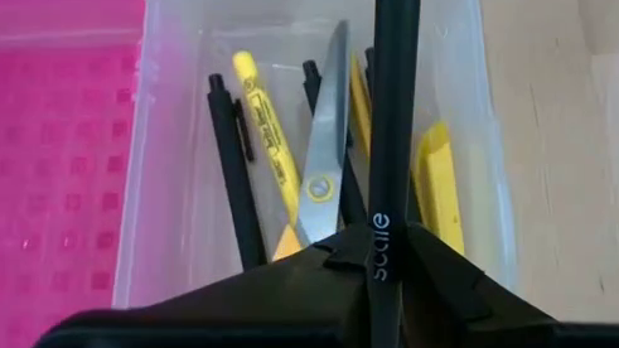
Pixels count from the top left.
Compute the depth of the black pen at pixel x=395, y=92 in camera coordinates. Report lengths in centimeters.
8.5
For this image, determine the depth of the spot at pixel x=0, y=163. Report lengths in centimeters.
20.7
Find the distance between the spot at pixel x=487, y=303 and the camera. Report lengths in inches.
2.5
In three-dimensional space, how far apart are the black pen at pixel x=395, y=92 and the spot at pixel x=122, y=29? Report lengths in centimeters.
16.5
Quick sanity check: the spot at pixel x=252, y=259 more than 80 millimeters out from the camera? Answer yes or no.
Yes.
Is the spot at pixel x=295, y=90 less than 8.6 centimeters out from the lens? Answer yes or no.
No.
